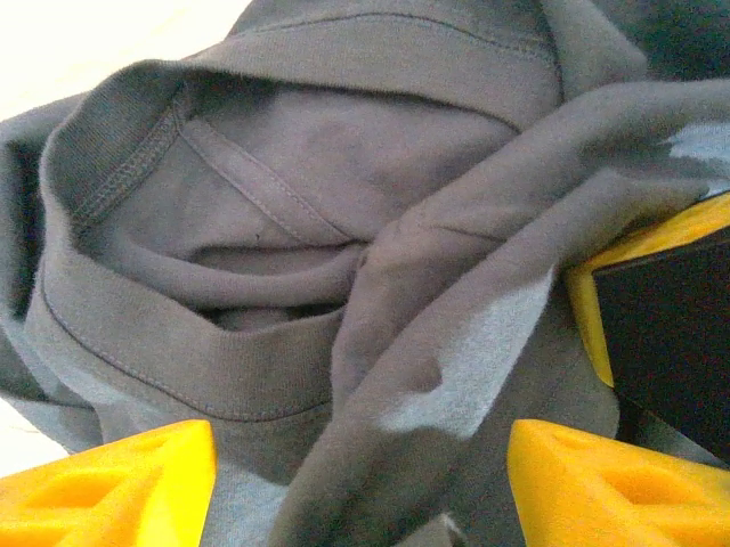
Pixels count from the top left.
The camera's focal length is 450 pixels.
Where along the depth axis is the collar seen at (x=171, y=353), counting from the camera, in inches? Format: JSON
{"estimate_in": 4.5}
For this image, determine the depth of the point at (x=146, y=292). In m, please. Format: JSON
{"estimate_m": 0.115}
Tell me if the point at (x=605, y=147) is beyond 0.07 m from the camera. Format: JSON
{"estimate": true}
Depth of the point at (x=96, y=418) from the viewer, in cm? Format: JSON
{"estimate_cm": 14.1}
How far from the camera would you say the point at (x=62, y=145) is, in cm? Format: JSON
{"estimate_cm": 12.7}
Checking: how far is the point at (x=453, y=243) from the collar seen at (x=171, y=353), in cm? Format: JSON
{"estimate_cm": 7.8}
